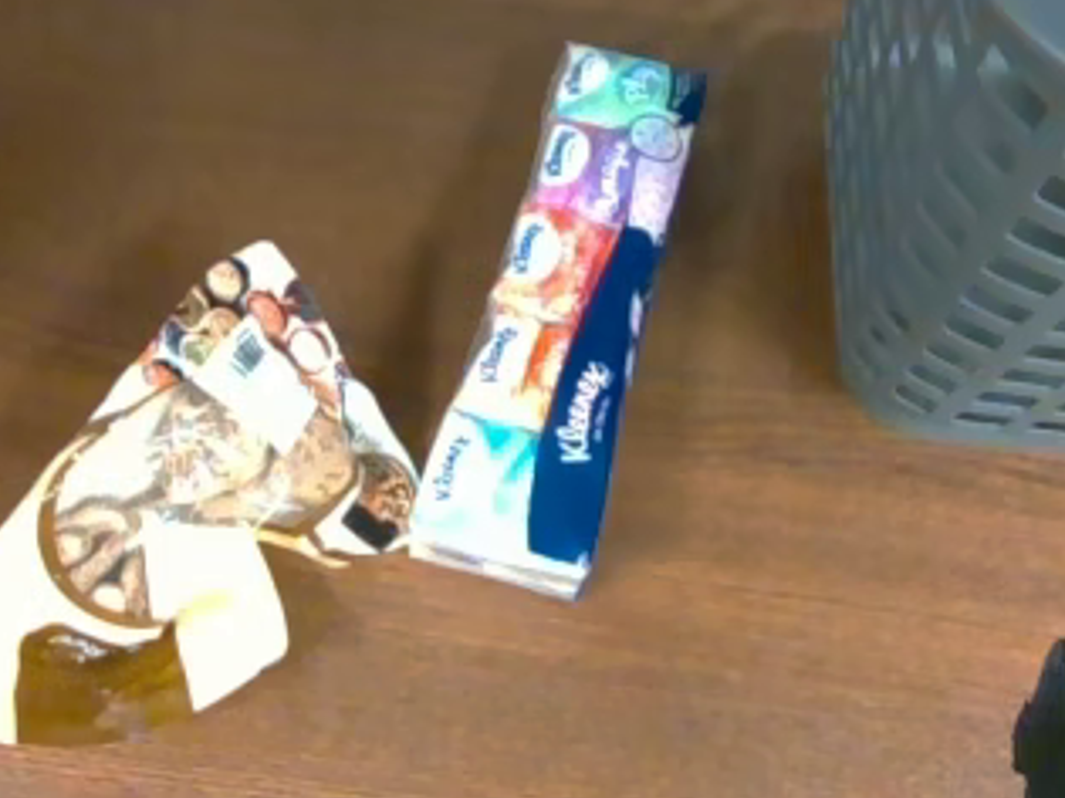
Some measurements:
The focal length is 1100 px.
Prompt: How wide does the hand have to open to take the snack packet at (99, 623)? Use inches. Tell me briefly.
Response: 4.7 in or so.

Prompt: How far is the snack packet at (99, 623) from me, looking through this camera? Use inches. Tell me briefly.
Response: 16.7 in or so.

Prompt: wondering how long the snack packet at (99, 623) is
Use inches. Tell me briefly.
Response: Roughly 7.5 in at its longest.

